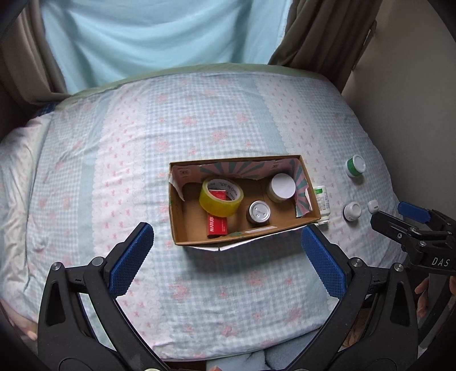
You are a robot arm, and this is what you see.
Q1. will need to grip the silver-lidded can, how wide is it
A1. approximately 5.6 centimeters

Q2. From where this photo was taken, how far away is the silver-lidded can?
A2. approximately 40.1 centimeters

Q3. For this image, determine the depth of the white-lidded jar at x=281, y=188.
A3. approximately 42.8 centimeters

